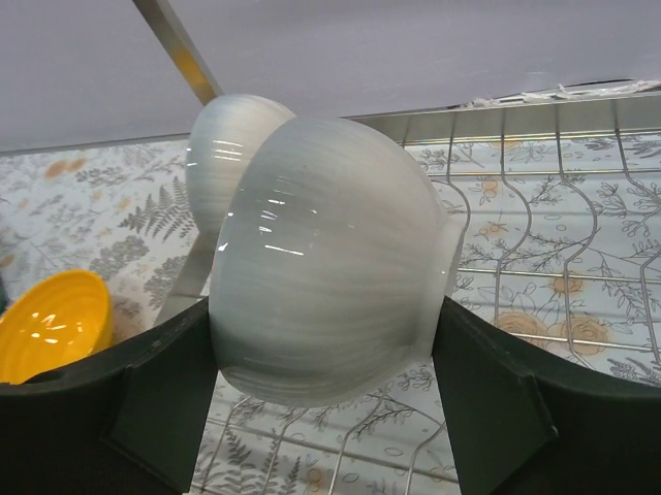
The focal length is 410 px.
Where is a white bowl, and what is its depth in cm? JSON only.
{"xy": [338, 241], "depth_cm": 11.7}
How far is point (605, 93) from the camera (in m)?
0.387
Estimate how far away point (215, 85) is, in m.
0.321
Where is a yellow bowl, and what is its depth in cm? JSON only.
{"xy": [60, 322], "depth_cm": 38.0}
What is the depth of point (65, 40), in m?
0.489
